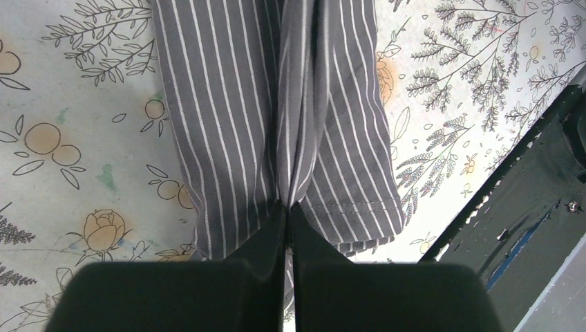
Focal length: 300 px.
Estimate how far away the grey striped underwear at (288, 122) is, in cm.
15.6
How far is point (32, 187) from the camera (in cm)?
11.8
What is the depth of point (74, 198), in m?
0.124
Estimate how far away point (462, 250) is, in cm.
21.4
